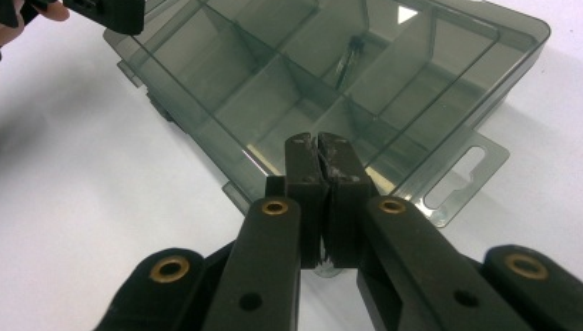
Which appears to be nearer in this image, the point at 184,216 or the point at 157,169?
the point at 184,216

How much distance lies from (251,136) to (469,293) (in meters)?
0.157

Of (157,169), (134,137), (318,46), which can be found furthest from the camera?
(134,137)

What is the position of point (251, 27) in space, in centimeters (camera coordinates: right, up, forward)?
(-2.6, 9.1, 20.4)

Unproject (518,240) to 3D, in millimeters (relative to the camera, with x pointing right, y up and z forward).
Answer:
(101, -33, 137)

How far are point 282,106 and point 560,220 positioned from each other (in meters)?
0.150

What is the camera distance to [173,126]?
0.766 ft

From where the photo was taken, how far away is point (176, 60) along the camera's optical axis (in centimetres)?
22.7

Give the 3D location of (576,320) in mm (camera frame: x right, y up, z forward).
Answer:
(44, -24, 48)

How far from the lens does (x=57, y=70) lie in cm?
32.1

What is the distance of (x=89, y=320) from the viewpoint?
191mm

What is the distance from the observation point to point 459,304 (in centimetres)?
4.9

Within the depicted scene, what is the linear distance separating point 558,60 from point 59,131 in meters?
0.370

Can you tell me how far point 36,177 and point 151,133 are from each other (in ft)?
0.389

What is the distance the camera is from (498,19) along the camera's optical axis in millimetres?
136

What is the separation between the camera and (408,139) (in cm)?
12.9

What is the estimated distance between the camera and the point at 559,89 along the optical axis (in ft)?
0.512

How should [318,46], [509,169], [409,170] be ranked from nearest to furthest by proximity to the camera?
[409,170] < [509,169] < [318,46]

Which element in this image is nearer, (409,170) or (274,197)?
(274,197)

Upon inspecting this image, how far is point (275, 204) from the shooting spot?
7.8 cm

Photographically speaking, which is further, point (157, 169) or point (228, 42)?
point (157, 169)

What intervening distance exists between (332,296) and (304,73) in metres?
0.114

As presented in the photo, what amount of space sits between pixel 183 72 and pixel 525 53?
0.583 ft
